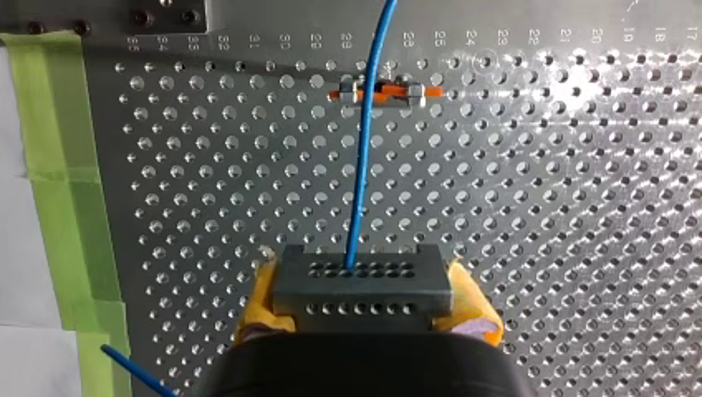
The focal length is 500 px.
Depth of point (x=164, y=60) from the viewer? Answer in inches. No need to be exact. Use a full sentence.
Along the camera's viewing axis, point (x=164, y=60) is 13in out.
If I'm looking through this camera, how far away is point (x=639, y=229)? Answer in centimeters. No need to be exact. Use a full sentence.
In camera coordinates, point (x=639, y=229) has a depth of 36cm.
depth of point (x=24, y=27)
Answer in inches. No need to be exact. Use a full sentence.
The range from the camera to point (x=24, y=27) is 13in.
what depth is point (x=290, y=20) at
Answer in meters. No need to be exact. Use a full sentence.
The camera is separated from point (x=290, y=20) by 0.32m.
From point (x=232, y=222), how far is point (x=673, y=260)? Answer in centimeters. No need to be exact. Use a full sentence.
The 3D distance between point (x=232, y=222) and point (x=673, y=260) comes to 32cm.
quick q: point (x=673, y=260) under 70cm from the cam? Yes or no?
yes
